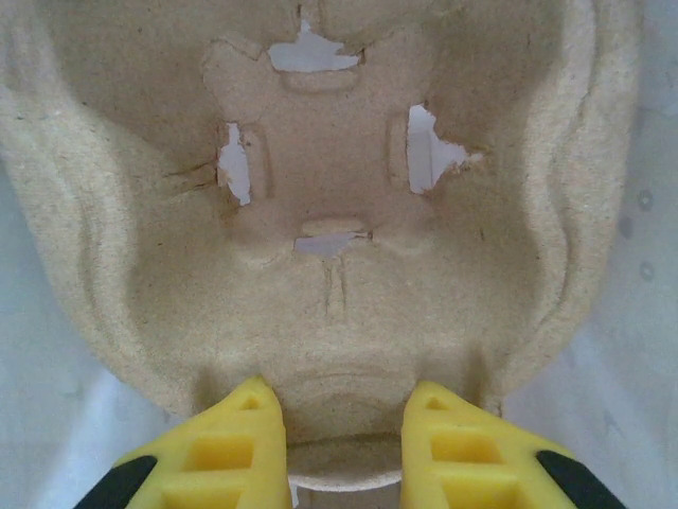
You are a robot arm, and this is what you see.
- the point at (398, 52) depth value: 10 cm
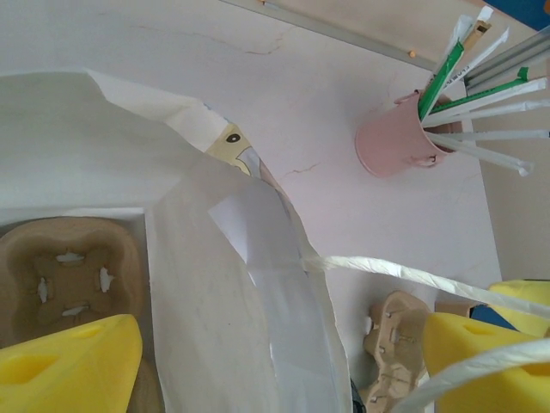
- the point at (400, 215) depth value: 53 cm
